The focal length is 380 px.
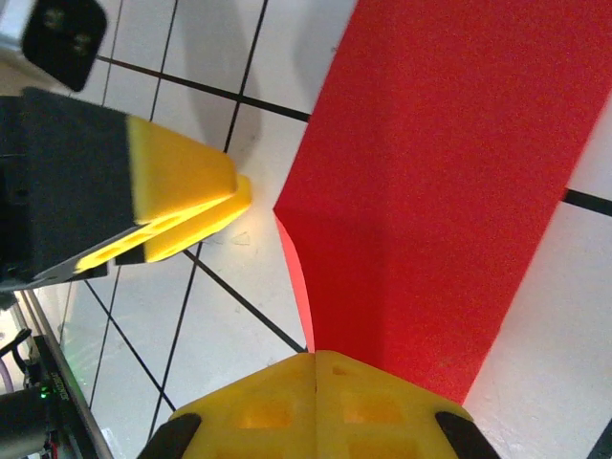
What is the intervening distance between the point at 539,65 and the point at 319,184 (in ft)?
0.28

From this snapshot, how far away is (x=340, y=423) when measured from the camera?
61mm

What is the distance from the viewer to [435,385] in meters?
0.13

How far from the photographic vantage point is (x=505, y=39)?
118mm

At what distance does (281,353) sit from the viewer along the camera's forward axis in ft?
0.60

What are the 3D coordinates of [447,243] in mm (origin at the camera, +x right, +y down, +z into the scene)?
(48, 3, 127)

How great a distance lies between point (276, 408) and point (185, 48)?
9.87 inches

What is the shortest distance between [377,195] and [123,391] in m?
0.27

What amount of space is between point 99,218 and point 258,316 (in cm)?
10.0

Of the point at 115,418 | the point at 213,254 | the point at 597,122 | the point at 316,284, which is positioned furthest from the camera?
the point at 115,418

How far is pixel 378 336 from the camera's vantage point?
0.14 m

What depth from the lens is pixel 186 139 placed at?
12.9 centimetres

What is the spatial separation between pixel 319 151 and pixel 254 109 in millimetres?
61

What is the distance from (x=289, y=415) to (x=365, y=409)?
16mm

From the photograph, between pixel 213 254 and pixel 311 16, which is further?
pixel 213 254

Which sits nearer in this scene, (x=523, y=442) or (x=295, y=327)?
(x=523, y=442)

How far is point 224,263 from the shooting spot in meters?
0.21

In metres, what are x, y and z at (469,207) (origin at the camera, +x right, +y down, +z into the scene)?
(0.054, -0.009, 0.123)

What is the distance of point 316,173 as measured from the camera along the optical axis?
0.16 m

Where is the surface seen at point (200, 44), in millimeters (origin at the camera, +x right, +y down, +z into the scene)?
(-67, -120, 238)

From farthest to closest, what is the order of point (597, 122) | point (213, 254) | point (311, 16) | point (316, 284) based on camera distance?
point (213, 254)
point (311, 16)
point (316, 284)
point (597, 122)

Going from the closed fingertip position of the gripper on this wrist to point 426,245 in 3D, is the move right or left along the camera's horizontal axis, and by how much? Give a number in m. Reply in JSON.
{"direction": "right", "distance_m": 0.040}

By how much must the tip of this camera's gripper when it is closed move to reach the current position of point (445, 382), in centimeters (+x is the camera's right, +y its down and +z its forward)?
(4.5, 1.6, 3.3)

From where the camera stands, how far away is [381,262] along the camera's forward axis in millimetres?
140

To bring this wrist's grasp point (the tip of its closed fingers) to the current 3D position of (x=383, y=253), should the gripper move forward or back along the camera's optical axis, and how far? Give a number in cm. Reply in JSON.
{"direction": "forward", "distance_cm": 4.7}

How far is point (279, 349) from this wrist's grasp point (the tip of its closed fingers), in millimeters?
94

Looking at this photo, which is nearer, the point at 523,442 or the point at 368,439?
the point at 368,439
